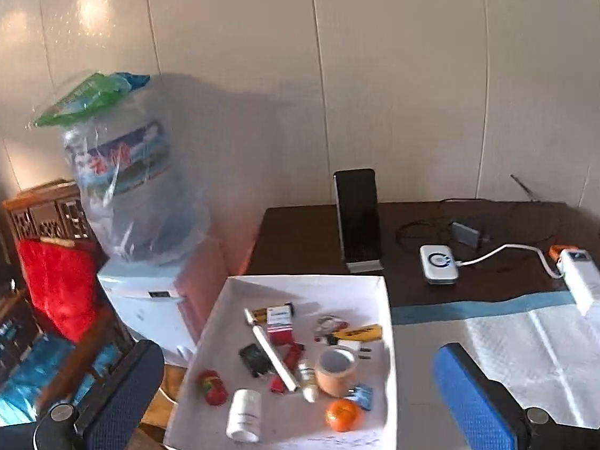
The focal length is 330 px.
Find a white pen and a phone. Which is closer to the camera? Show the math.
White pen: pixel (259, 333), depth ≈ 44.9 cm
Phone: pixel (354, 184), depth ≈ 55.3 cm
Compare the depths: 44.9 < 55.3
Closer to the camera: white pen
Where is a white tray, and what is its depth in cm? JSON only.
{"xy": [298, 446], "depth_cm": 32.9}
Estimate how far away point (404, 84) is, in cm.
63.2
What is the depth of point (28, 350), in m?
0.957
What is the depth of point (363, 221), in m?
0.563
